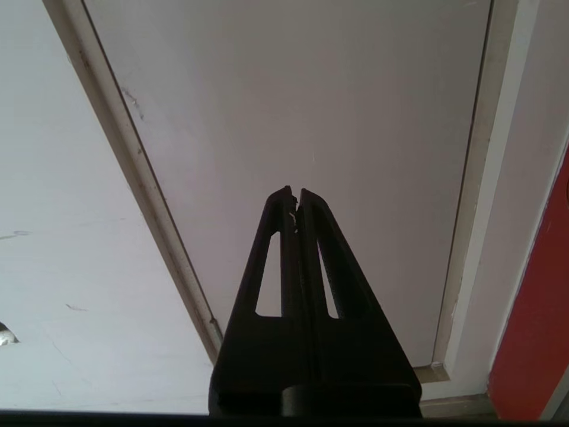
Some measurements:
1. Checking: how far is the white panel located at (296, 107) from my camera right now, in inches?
I'd estimate 22.3 inches.
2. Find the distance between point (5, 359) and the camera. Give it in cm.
Looks like 85.0 centimetres.
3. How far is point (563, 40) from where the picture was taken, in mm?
Approximately 502 millimetres.
